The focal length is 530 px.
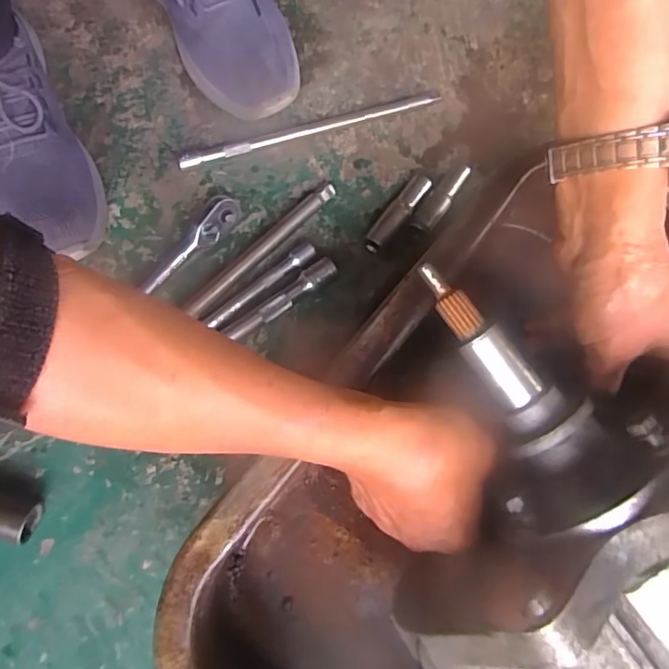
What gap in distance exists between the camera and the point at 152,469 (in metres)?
0.387

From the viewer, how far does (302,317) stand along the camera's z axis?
428 millimetres

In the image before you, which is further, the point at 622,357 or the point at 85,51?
the point at 85,51

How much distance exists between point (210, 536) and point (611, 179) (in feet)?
0.906

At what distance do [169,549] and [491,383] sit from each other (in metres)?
0.245

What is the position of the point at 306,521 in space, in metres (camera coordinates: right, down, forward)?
(-0.023, 0.128, 0.391)

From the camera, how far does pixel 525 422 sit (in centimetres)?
30.3

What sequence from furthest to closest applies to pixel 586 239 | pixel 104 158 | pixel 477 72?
pixel 477 72 → pixel 104 158 → pixel 586 239

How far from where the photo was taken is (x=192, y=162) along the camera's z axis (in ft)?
1.399

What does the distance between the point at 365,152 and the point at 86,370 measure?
35.6cm

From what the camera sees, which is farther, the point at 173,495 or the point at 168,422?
the point at 173,495

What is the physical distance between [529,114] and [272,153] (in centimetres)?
24.9

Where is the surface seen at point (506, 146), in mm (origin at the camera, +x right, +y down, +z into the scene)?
(157, -177, 482)

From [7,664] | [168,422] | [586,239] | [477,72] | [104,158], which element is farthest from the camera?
[477,72]

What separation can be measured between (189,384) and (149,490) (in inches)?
8.29

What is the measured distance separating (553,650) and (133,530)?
26.8cm

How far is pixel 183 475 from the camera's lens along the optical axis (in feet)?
1.284

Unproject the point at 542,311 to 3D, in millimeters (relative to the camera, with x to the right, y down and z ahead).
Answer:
(178, -24, 474)

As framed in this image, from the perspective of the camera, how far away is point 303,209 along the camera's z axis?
44.1 cm

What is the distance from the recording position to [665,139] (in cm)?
25.1

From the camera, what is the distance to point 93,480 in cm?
37.3

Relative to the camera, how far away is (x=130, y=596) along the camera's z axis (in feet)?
1.211

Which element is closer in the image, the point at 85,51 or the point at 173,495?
the point at 173,495
